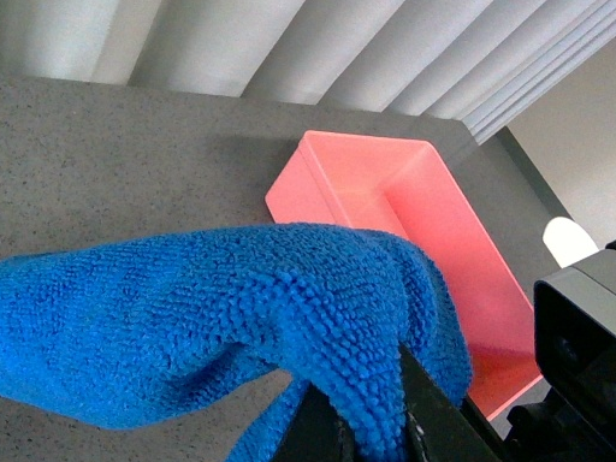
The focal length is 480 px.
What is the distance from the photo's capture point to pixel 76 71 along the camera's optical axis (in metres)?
0.490

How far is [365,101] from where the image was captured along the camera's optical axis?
82.5 centimetres

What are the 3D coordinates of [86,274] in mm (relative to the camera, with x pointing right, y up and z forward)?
(-58, -12, 127)

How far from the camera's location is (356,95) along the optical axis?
0.809 m

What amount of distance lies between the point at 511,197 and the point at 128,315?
41.28 inches

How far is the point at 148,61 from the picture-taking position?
55.5 cm

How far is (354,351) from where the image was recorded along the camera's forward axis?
0.244 feet

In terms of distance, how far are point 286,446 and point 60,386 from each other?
8.4 centimetres

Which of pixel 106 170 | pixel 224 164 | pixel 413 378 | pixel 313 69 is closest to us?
pixel 413 378

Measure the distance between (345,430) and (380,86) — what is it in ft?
2.592

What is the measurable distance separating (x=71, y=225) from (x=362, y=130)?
52.1cm

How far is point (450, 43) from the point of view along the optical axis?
0.797 m

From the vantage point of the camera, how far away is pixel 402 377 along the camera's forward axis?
7.9 centimetres

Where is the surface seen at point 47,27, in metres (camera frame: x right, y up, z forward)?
(-0.240, 0.188, 0.451)

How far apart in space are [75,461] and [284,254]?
300 mm

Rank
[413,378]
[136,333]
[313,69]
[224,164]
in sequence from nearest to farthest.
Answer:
1. [413,378]
2. [136,333]
3. [224,164]
4. [313,69]

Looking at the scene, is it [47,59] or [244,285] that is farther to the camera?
[47,59]

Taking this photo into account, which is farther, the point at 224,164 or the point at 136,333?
the point at 224,164

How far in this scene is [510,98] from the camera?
103.0 centimetres

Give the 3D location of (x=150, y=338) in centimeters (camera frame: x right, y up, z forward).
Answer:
(-3.2, -2.2, 9.8)

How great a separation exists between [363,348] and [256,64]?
1.899 ft

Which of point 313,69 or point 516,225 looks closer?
point 313,69

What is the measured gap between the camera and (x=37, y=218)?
15.31 inches
